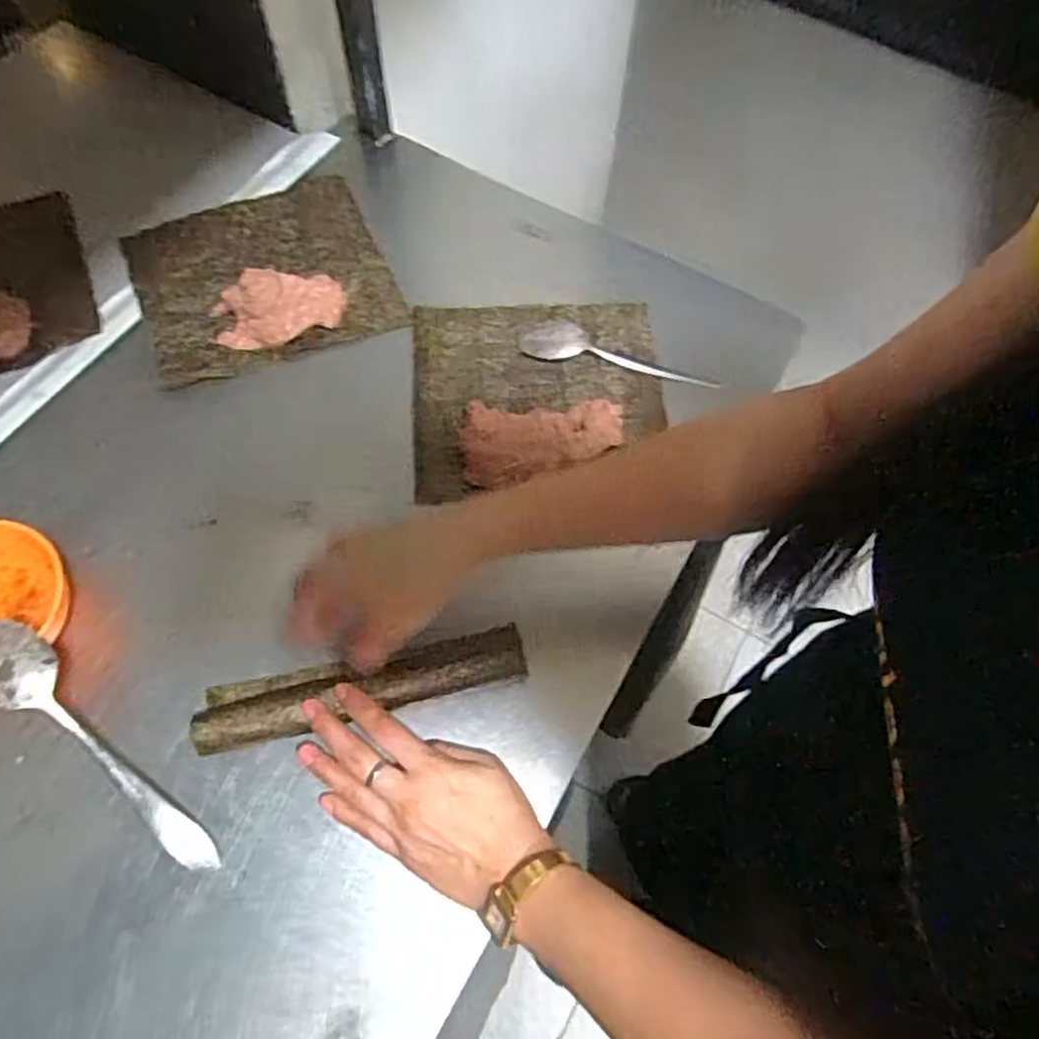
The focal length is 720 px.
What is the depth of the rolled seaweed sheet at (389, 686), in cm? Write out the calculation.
Edge pixels: (190, 726), (524, 652)
Physical span across the view ≈ 21.9 cm
Apparent span = sqrt((524 - 190)^2 + (726 - 652)^2) = 342 px
Depth = focal length * physical span / apparent span = 720 * 21.9 / 342 = 46.1 cm
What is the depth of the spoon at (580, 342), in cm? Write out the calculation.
Edge pixels: (520, 351), (718, 384)
Physical span across the view ≈ 16.7 cm
Apparent span = sqrt((718 - 520)^2 + (384 - 351)^2) = 201 px
Depth = focal length * physical span / apparent span = 720 * 16.7 / 201 = 59.8 cm
